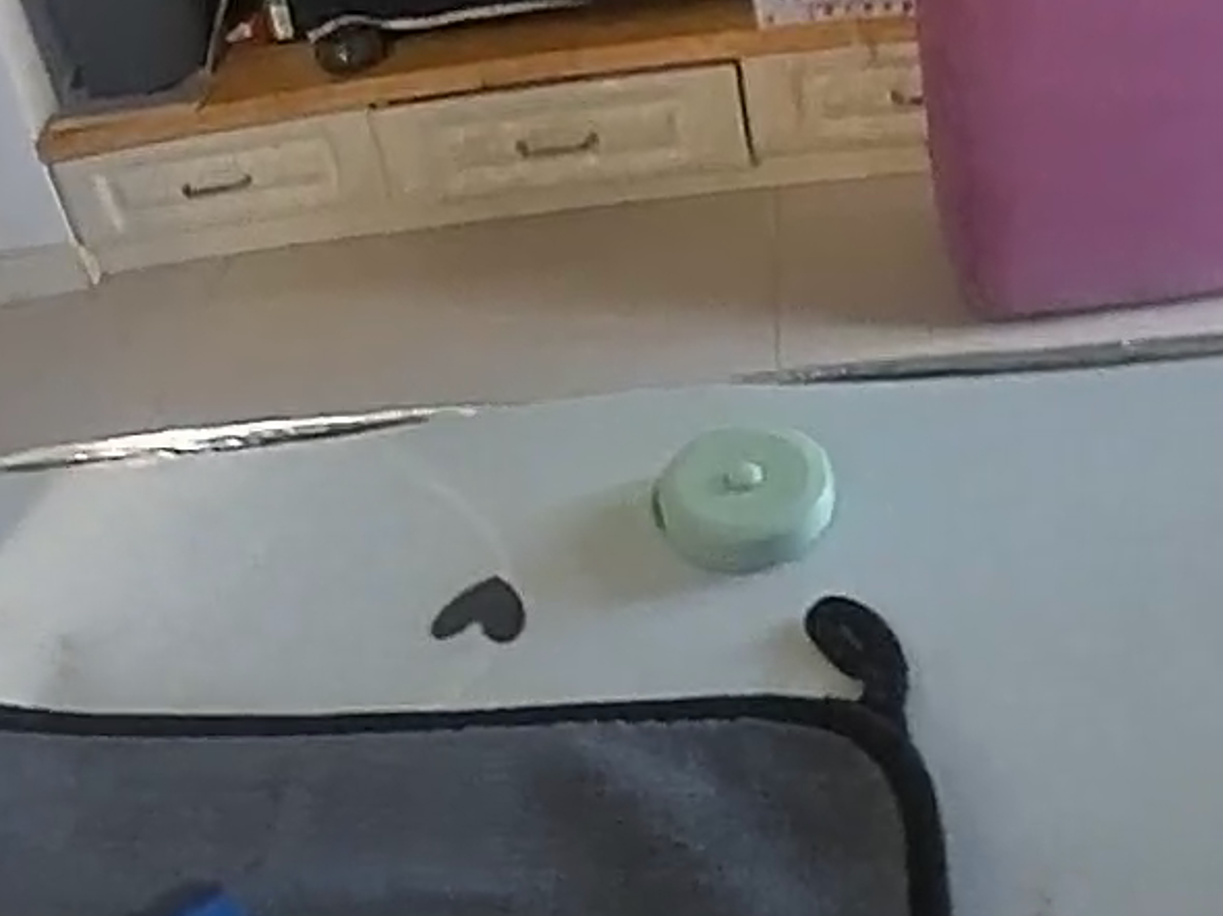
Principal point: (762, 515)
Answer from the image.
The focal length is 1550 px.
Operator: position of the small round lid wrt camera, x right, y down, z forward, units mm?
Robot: (-4, -3, 441)
